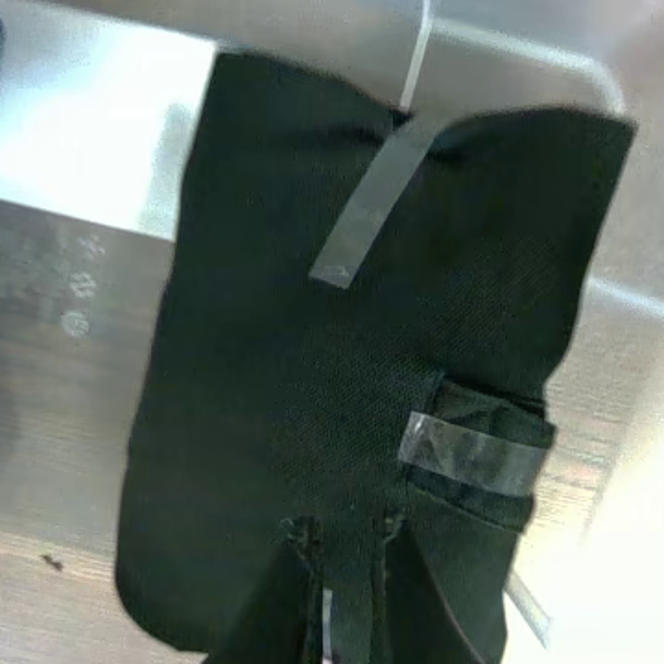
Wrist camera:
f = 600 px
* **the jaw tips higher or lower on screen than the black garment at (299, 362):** lower
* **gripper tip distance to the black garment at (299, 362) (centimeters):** 7.6
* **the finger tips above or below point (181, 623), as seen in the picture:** above
